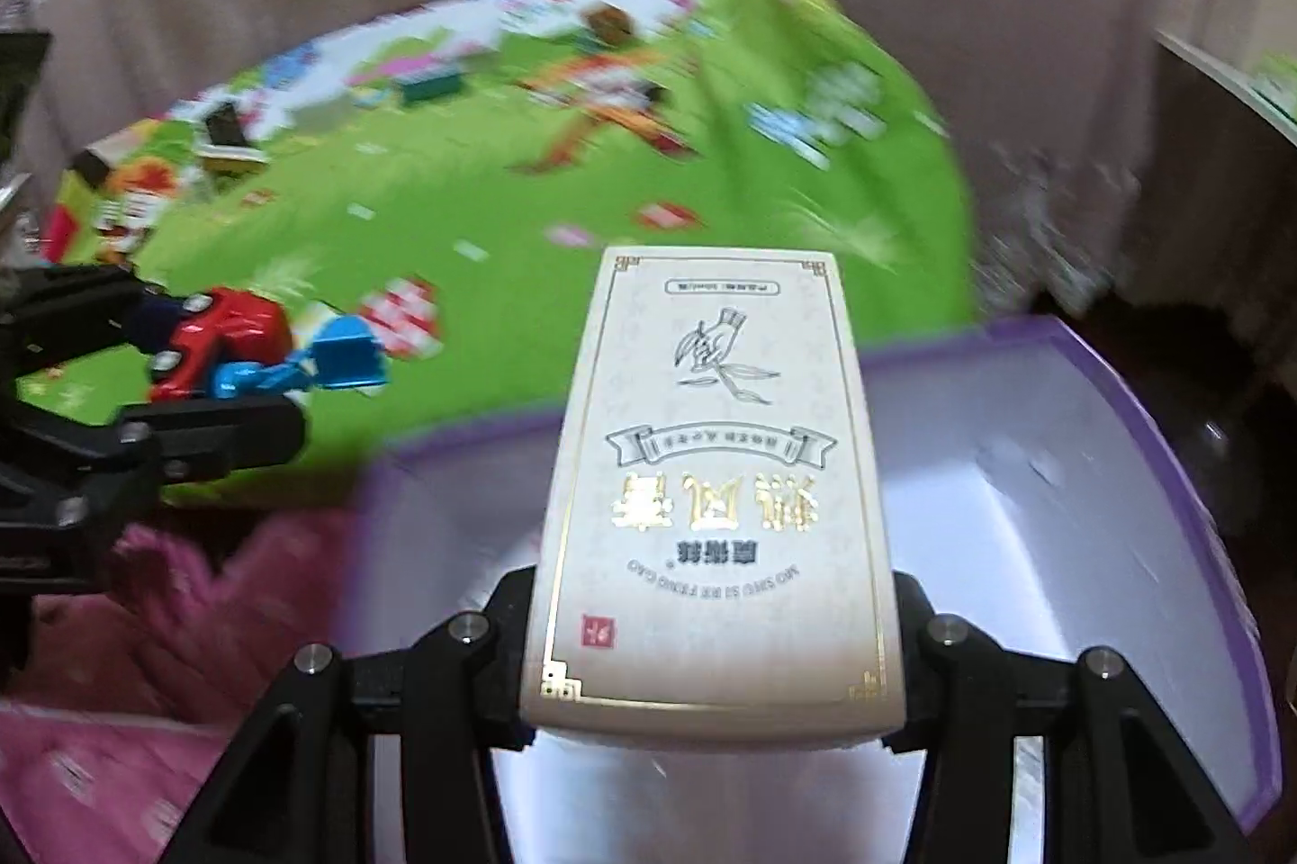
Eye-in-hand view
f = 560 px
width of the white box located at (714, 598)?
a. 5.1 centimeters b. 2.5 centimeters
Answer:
a
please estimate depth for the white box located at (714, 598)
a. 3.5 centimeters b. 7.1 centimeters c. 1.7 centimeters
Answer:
b
